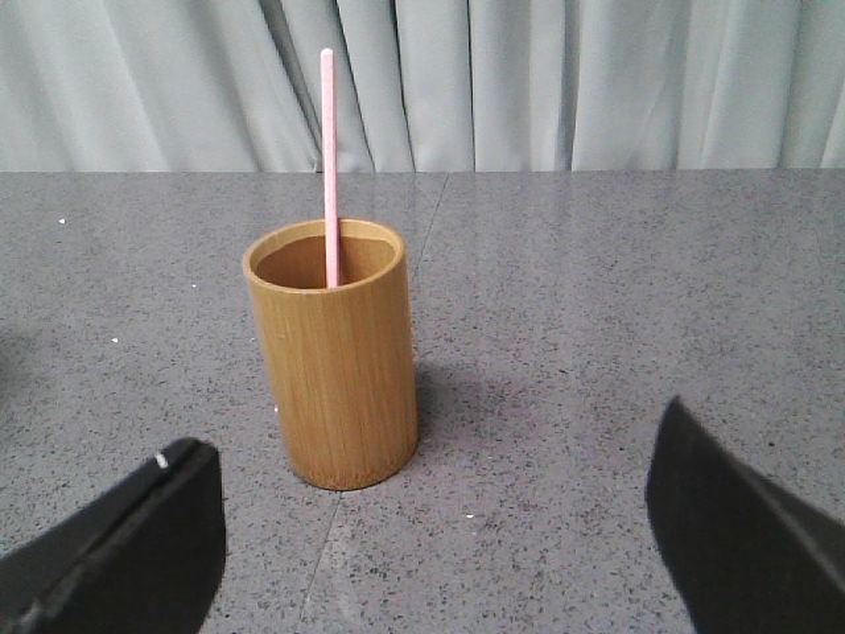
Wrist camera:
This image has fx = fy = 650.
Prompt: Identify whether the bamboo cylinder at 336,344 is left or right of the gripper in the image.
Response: Left

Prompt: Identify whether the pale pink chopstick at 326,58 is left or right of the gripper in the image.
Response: Left

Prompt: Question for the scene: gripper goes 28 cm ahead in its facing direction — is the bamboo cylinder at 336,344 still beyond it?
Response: No

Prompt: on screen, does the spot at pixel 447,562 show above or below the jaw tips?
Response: Below

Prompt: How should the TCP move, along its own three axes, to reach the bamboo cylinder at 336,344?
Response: Left 43 mm, down 55 mm, forward 182 mm

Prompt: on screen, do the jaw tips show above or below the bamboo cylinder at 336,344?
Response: Below

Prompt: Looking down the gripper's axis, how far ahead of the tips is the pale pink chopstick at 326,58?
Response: About 262 mm

